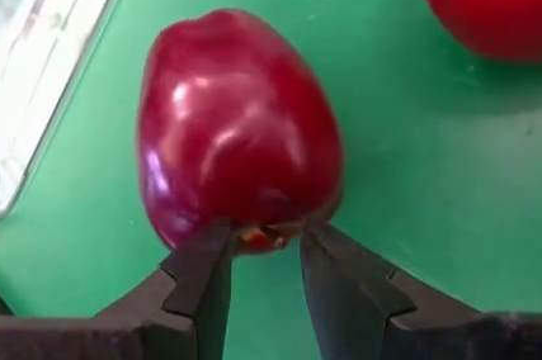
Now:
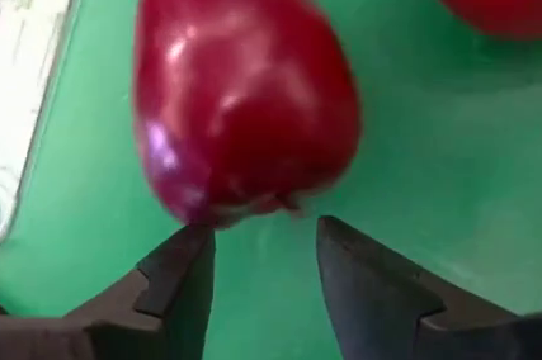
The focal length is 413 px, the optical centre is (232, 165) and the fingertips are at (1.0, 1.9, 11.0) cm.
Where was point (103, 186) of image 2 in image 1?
[107, 176]
